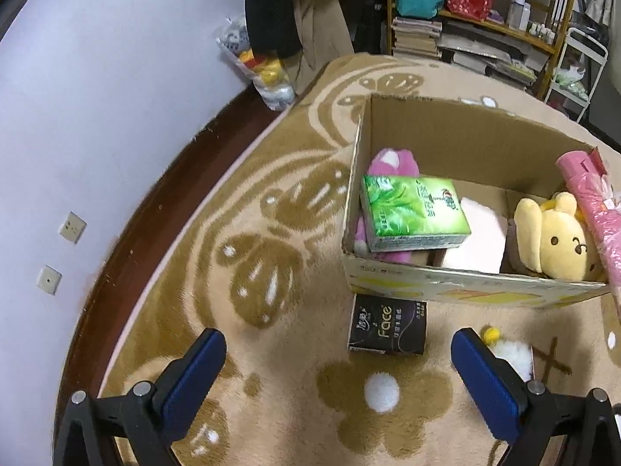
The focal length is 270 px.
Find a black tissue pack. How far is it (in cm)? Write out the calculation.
Pixel: (388, 324)
Edge pixels: (385, 353), (391, 298)
Size in pixels = √((391 - 385)² + (353 - 298)²) = 55 px
Actual size ≈ 4.6 cm
Depth = focal length · actual size / size in pixels = 270 · 4.6 / 55 = 22.6 cm
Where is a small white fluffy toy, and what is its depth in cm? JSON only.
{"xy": [512, 354], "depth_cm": 17.4}
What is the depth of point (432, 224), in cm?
17.3
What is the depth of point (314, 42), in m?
0.81
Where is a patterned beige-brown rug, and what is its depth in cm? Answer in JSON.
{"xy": [299, 447], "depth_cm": 18.5}
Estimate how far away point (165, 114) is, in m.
0.73
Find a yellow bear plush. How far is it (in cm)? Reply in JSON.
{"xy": [555, 244], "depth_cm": 14.8}
